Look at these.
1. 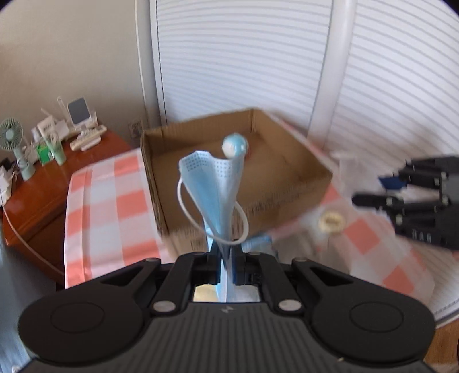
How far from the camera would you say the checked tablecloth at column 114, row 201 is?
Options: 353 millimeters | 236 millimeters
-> 353 millimeters
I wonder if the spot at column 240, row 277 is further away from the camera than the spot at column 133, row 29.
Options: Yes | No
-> No
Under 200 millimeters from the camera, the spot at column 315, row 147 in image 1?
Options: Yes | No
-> No
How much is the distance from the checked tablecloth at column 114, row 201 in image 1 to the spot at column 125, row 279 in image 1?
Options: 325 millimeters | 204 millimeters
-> 325 millimeters
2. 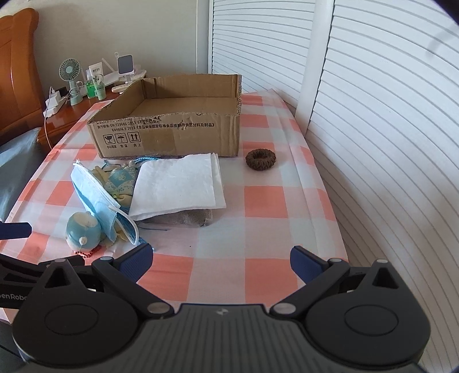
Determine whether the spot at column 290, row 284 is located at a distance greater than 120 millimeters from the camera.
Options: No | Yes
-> Yes
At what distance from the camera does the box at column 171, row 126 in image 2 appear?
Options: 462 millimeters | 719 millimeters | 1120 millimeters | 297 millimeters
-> 297 millimeters
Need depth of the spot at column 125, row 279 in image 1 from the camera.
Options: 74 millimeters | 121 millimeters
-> 74 millimeters
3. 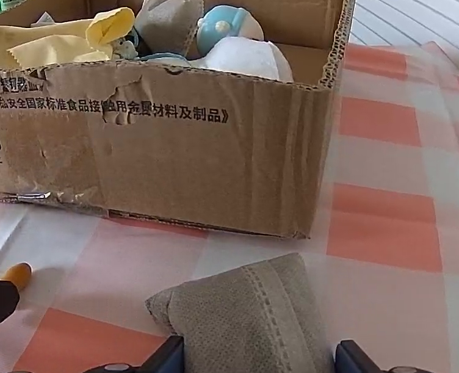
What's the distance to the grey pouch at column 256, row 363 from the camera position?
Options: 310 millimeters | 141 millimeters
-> 141 millimeters
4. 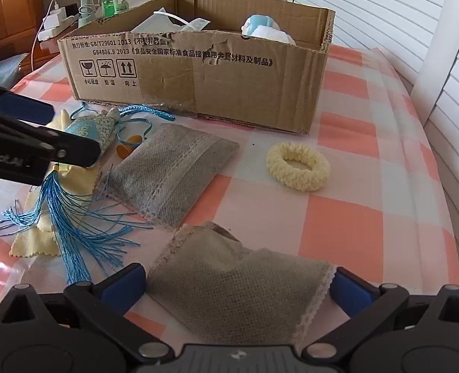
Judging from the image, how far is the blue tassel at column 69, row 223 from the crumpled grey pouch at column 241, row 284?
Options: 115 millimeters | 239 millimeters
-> 115 millimeters
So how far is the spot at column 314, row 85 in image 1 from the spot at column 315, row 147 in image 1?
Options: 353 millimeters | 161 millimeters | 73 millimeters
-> 161 millimeters
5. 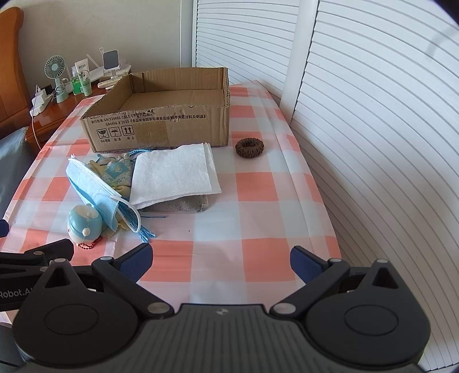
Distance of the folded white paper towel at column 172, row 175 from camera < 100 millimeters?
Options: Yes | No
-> No
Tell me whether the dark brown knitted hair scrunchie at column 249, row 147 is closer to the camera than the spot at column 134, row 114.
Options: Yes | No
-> No
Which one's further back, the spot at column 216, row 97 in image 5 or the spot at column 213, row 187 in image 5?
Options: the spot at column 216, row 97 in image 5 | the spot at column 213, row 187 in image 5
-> the spot at column 216, row 97 in image 5
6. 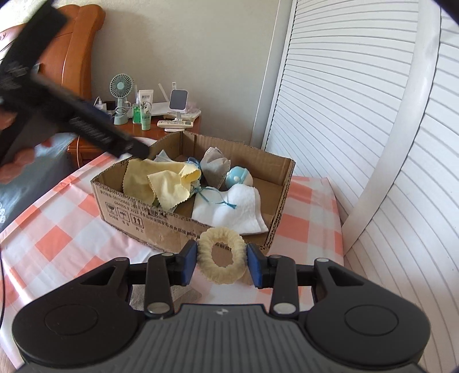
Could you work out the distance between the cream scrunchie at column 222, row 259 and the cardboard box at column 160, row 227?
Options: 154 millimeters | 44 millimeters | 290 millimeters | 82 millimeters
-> 82 millimeters
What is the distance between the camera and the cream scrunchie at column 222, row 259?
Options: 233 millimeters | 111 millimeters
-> 233 millimeters
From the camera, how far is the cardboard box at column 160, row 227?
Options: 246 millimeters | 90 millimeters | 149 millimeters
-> 246 millimeters
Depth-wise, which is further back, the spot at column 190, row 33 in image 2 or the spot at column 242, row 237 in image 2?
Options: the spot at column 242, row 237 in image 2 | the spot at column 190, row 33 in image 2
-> the spot at column 190, row 33 in image 2
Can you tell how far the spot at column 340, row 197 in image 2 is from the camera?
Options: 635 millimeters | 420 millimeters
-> 420 millimeters
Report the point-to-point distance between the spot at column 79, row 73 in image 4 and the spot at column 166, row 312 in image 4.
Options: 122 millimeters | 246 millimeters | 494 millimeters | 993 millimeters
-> 246 millimeters
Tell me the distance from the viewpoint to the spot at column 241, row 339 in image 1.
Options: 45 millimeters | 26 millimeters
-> 45 millimeters
